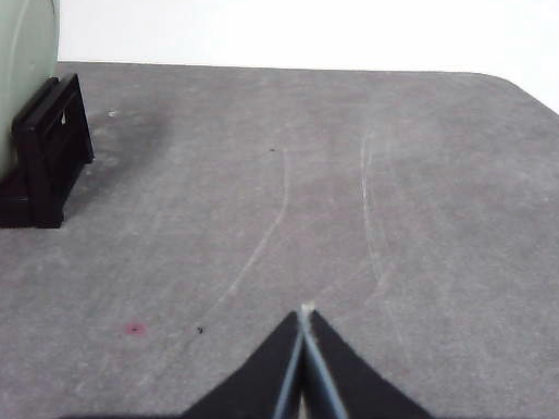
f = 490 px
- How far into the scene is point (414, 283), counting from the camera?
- approx. 32.7 centimeters
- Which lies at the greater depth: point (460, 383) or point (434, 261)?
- point (434, 261)
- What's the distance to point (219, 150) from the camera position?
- approx. 49.4 centimeters
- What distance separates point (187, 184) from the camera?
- approx. 43.3 centimeters
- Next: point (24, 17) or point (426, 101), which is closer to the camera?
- point (24, 17)
